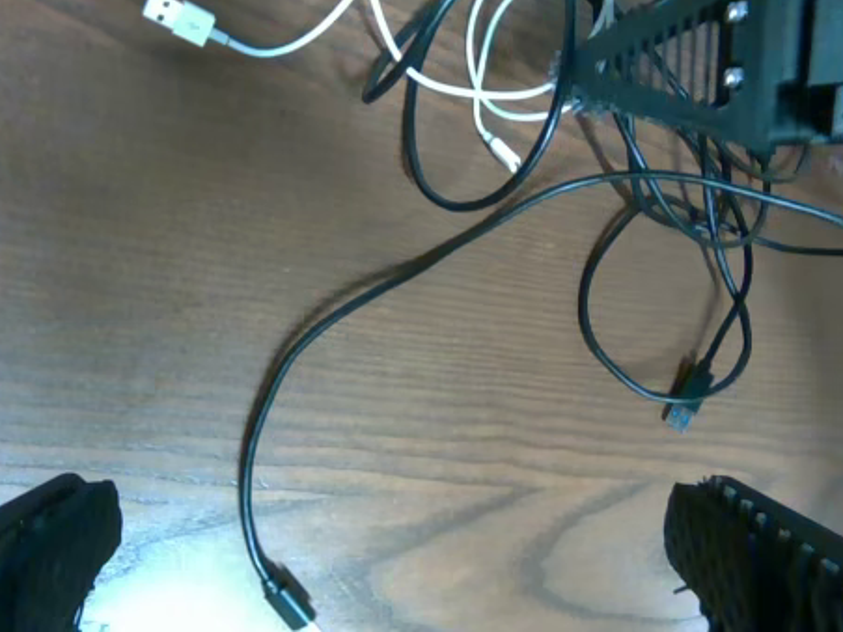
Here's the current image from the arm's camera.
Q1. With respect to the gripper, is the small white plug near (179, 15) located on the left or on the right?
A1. left

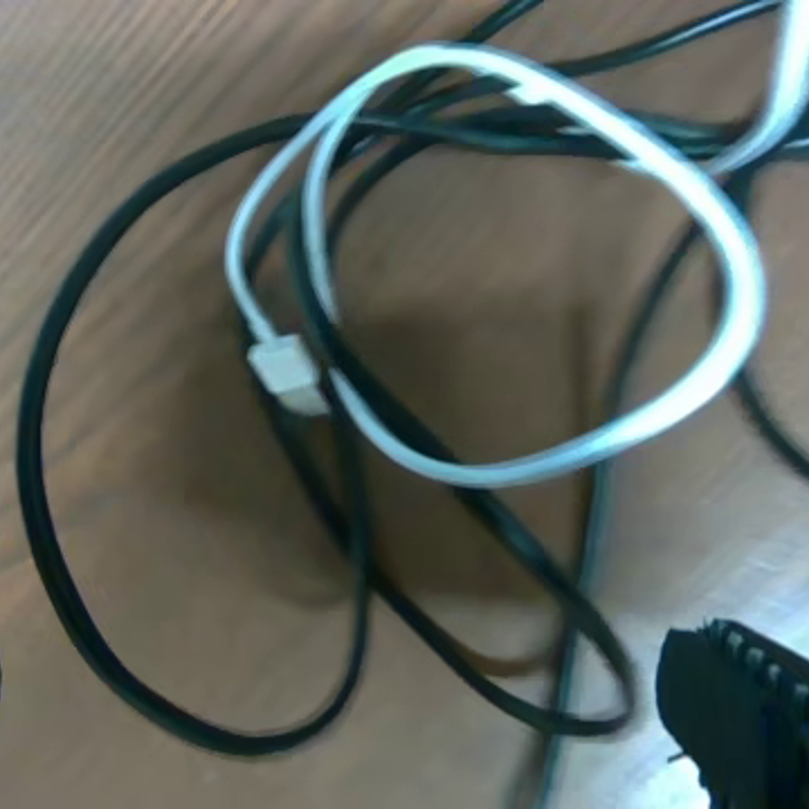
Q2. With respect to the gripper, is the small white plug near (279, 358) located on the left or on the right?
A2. left

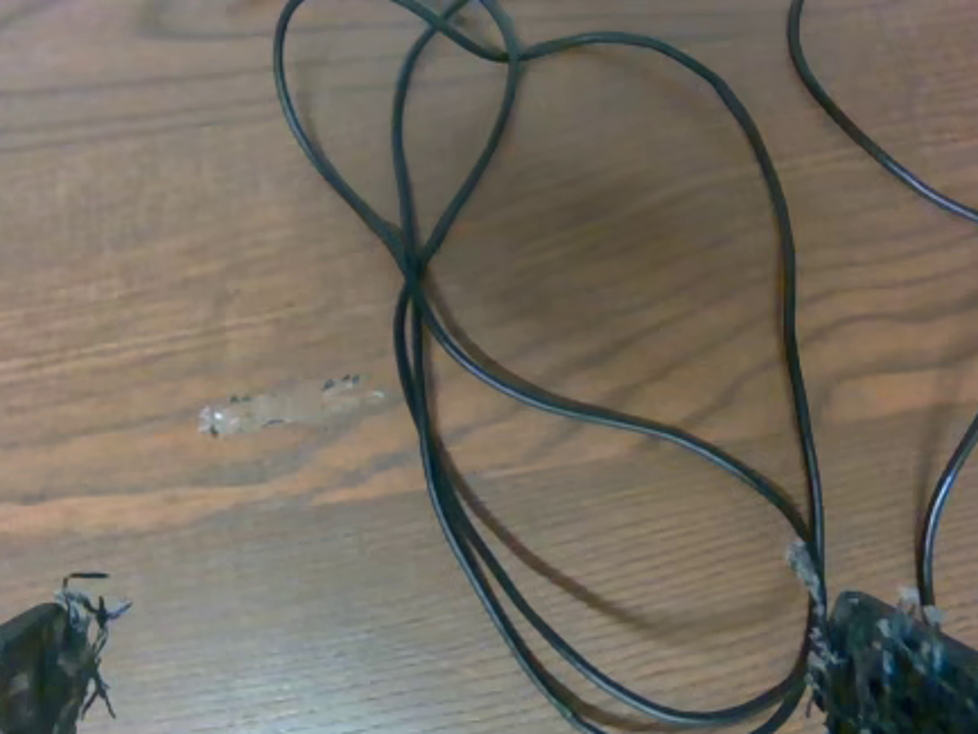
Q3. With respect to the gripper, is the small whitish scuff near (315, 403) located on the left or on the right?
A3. left

